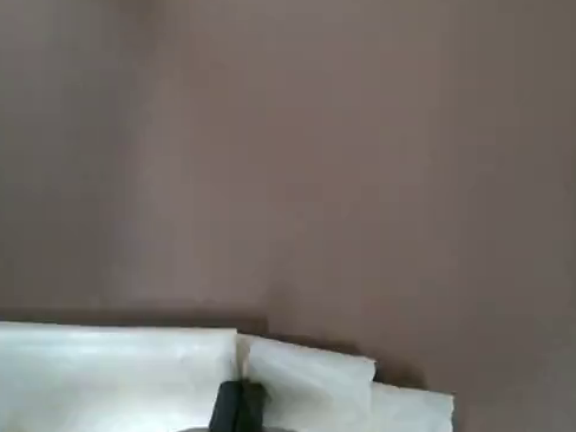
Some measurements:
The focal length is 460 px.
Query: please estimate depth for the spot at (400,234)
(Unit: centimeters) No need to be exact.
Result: ~16 cm
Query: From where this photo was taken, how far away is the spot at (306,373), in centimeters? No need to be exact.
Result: ~15 cm
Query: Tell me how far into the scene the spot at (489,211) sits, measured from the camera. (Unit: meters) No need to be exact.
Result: ~0.15 m
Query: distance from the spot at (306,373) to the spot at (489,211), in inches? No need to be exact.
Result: ~3 in
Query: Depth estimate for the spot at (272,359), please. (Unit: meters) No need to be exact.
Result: ~0.15 m
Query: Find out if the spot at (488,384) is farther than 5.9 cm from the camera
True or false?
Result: True
